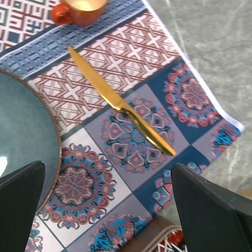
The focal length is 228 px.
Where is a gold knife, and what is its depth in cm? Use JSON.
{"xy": [120, 107], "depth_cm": 32.4}
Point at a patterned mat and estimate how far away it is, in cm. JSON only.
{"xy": [123, 133], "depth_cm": 32.6}
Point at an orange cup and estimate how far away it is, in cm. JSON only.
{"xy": [80, 9], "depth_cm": 26.9}
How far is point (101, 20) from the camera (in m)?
0.331
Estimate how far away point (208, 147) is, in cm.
34.4
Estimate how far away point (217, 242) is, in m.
0.081
